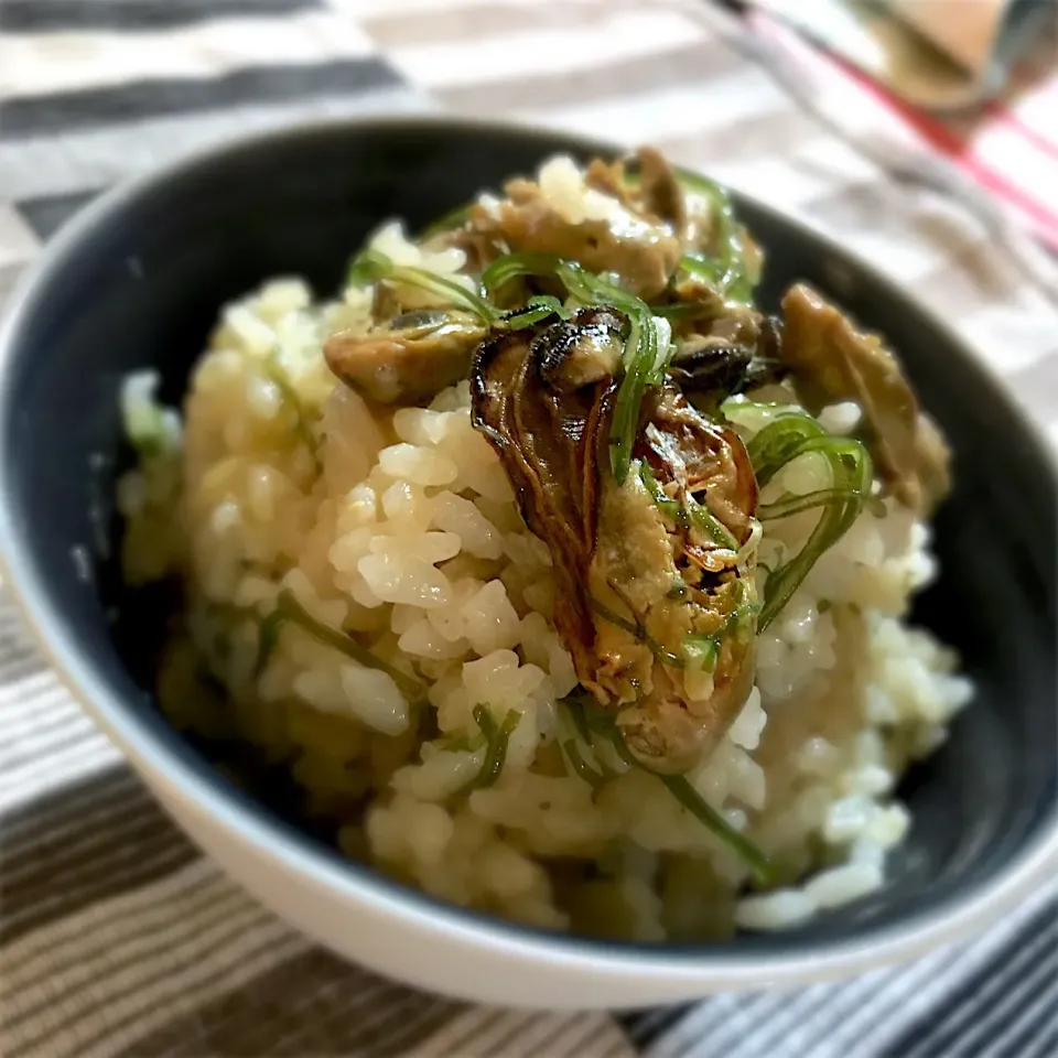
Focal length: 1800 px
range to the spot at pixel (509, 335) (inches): 7.2
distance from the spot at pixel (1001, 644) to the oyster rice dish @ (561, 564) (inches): 2.8
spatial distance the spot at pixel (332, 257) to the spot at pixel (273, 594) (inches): 2.6
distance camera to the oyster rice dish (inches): 7.0
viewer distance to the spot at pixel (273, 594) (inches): 7.7
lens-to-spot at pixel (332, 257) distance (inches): 9.7
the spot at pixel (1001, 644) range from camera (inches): 8.8
